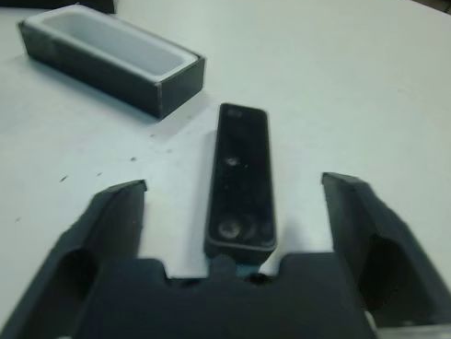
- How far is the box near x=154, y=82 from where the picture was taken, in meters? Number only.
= 0.140
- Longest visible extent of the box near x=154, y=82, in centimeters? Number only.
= 10.7
